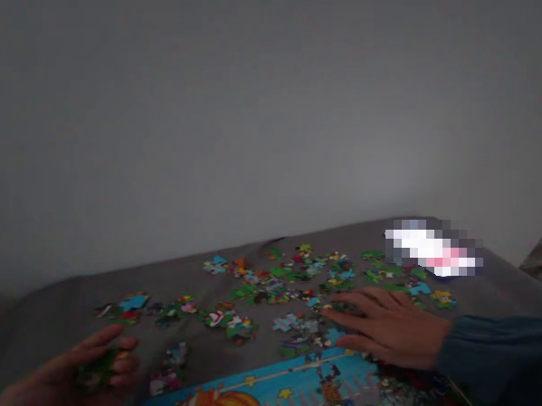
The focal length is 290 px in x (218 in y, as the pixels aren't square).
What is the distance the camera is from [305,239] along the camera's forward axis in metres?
0.508

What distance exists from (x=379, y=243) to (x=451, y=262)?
4.69 inches

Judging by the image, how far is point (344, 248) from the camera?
1.517ft

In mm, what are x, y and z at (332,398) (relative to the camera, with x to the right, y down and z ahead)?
(54, 243, 225)

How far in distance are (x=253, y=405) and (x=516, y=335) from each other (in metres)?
0.247

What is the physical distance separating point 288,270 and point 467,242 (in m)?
0.291

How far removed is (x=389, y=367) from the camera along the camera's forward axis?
24.4cm

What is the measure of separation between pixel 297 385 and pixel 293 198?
0.386m

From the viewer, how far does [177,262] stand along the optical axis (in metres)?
0.498

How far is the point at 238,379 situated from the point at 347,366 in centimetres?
11.2

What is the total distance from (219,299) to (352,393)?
22.5 centimetres

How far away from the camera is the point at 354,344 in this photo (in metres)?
0.259

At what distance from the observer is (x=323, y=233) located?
20.32 inches

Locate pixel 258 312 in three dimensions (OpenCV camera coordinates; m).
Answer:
(-0.018, 0.185, 0.352)

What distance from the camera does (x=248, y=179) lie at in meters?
0.555

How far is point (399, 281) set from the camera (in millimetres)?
365

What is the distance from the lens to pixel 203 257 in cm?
49.6

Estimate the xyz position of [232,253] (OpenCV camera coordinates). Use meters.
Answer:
(-0.065, 0.113, 0.493)
